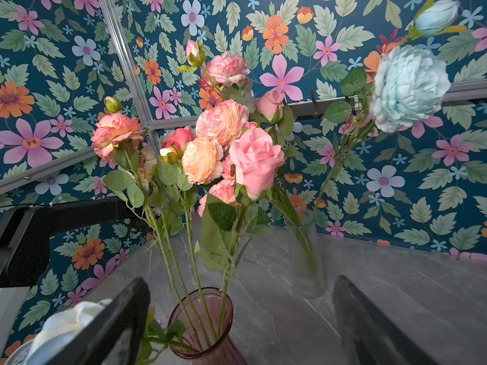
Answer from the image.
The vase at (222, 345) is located 10.5 inches from the end effector's fingertips.
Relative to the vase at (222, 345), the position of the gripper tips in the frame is higher.
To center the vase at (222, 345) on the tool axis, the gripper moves 0.6 inches to the left and 9.7 inches down.
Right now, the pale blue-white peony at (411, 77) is 9.2 inches from the gripper tips.
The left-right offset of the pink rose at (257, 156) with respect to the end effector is 0.8 inches to the right.
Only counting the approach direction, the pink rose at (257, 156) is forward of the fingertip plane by 4.7 inches.
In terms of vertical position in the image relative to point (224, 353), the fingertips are further up.
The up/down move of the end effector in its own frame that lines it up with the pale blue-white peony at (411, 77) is 2.4 inches up.
